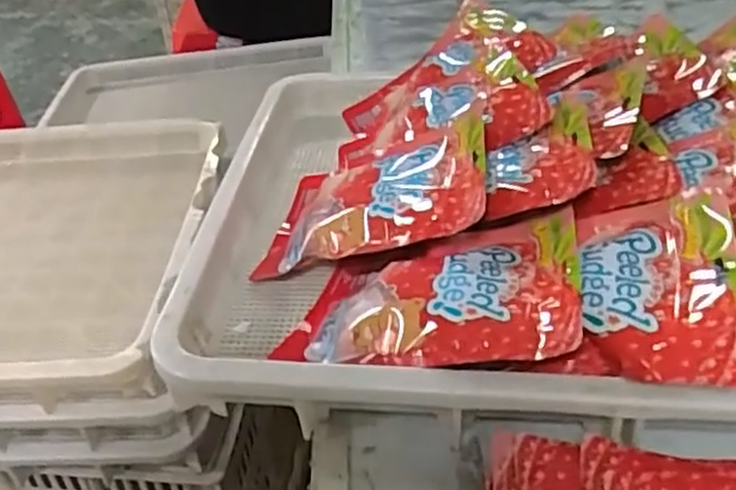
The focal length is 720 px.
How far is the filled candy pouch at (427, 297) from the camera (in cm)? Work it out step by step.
Endpoints: (304, 353), (580, 281)
Physical size ~ 20.0 cm
Size in the image = sqrt((580 - 304)**2 + (353 - 281)**2) = 285 px
Depth = focal length * physical size / size in the image = 720 * 20.0 / 285 = 50.5 cm
